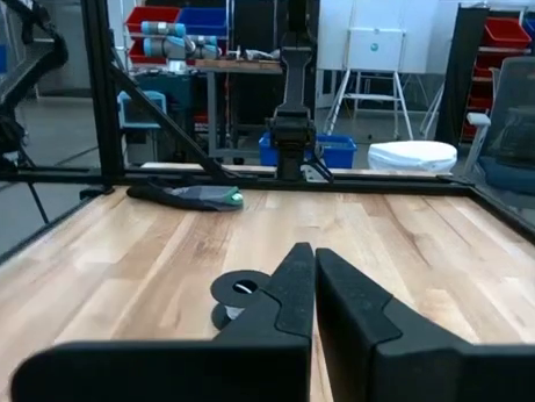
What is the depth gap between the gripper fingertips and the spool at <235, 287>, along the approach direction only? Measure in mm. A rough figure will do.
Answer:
223 mm
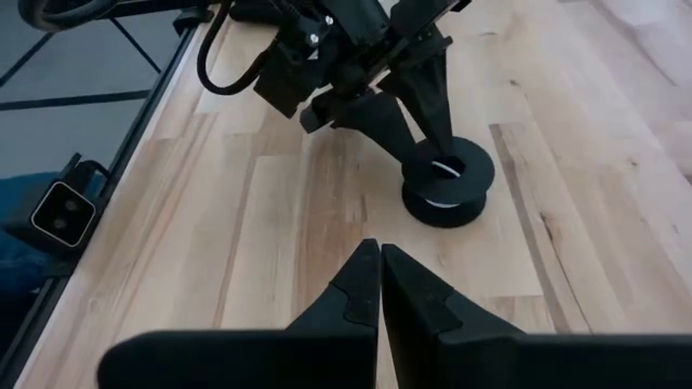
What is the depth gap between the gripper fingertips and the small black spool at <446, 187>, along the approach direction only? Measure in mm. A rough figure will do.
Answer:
142 mm
